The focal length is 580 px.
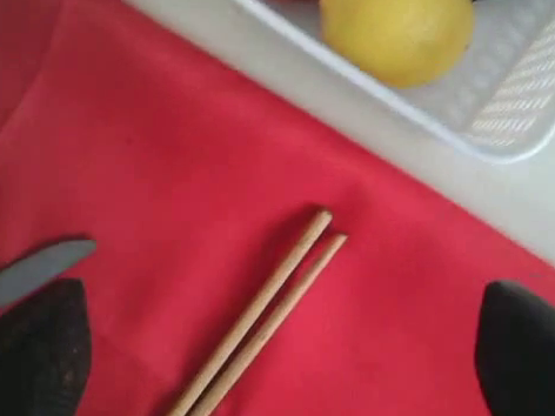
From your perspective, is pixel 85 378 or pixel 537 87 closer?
pixel 85 378

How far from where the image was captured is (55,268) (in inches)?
11.57

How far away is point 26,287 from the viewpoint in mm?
296

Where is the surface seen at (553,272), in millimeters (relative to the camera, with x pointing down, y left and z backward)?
(29, -125, -267)

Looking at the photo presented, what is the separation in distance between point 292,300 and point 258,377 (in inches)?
1.65

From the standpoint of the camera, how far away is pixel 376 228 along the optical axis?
274mm

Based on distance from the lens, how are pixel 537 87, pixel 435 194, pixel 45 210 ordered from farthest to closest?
pixel 45 210 > pixel 435 194 > pixel 537 87

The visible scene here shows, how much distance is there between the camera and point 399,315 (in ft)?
0.91

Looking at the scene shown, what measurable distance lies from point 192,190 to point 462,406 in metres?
0.16

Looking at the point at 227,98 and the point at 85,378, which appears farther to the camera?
the point at 227,98

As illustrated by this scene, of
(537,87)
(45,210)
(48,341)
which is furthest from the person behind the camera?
(45,210)

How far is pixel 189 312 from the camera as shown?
290 millimetres

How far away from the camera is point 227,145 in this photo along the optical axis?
279 millimetres

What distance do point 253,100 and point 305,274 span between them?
86mm

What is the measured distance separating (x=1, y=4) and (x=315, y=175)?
178mm

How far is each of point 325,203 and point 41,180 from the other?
14.2 centimetres

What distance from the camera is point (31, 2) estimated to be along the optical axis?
28.3 centimetres

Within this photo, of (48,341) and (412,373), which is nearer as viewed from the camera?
(48,341)

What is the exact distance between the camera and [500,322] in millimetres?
100

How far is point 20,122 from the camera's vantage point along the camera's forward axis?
0.956ft

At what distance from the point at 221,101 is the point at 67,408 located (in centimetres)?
19.6

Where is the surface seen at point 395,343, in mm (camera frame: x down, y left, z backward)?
(63, -56, -279)

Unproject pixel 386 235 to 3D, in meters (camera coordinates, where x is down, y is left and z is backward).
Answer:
(0.013, -0.051, -0.274)
